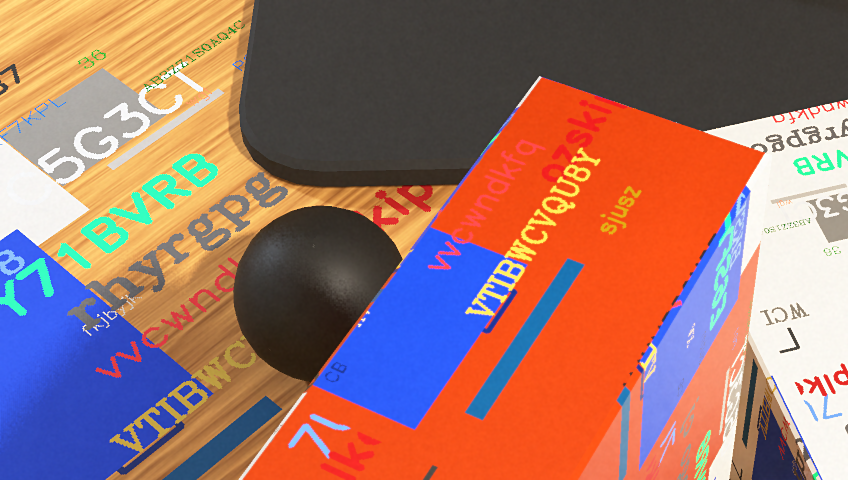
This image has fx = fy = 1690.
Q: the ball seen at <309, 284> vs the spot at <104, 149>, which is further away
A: the spot at <104, 149>
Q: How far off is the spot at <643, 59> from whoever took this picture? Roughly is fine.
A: approximately 47cm
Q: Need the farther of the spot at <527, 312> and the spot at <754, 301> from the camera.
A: the spot at <754, 301>
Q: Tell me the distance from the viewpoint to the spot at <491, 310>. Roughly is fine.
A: approximately 22cm
